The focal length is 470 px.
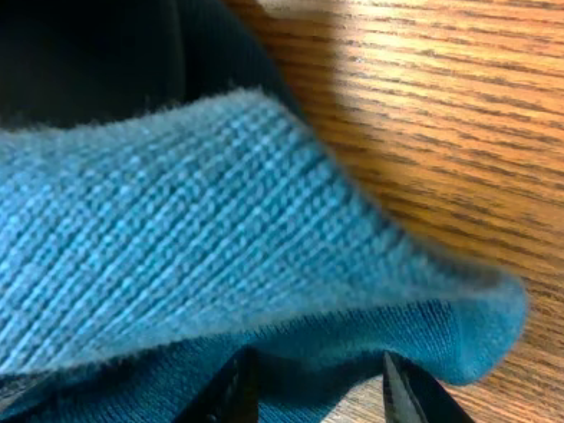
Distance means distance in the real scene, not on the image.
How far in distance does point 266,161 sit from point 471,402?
0.072m

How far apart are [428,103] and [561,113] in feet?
0.081

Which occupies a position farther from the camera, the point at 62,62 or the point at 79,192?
the point at 62,62

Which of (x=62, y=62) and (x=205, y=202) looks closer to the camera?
(x=205, y=202)

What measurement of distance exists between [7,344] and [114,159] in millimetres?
30

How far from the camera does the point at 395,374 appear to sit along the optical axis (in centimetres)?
8.5

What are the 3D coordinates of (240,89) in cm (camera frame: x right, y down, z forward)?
(-0.9, -2.6, 10.1)

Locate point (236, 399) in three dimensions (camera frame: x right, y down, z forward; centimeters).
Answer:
(-0.7, 2.9, 7.4)

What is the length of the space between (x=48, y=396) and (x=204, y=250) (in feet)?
0.205

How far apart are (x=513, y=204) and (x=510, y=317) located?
0.022 meters

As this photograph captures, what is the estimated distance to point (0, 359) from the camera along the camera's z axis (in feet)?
0.230

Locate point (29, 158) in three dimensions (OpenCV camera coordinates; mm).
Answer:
(-36, -8, 70)

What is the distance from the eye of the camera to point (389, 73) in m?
0.094

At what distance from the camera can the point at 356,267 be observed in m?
0.074

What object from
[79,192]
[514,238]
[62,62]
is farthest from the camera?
[62,62]

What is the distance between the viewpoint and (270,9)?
0.104 metres

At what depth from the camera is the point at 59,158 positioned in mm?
69

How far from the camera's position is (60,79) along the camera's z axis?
107 millimetres

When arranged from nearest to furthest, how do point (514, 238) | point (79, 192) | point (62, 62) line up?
point (79, 192)
point (514, 238)
point (62, 62)

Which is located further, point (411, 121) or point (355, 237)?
point (411, 121)

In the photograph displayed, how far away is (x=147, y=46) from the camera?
10.3 cm

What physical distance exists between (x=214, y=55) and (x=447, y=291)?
0.223 feet

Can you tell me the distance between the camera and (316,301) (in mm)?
78
